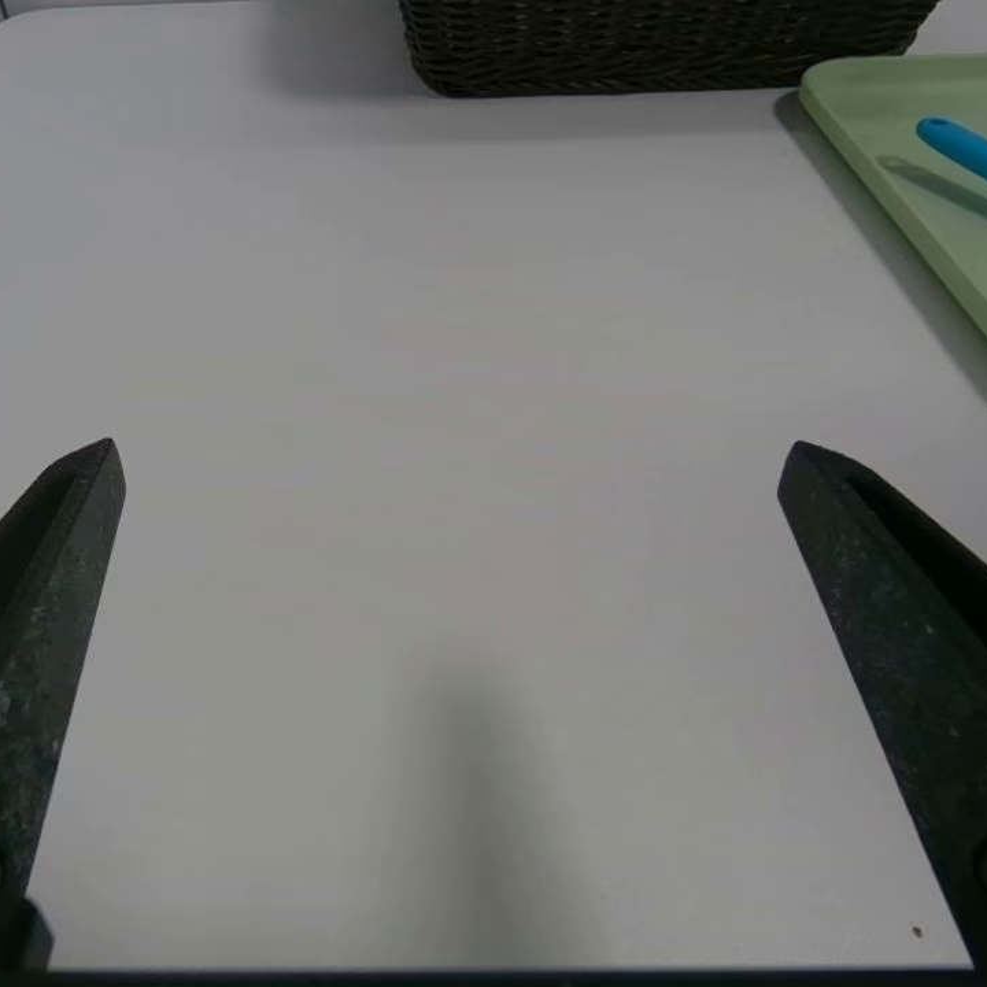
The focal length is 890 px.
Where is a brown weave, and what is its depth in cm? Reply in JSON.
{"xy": [494, 45], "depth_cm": 40.7}
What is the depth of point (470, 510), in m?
0.246
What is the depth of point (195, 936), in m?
0.173
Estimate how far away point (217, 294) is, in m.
0.326
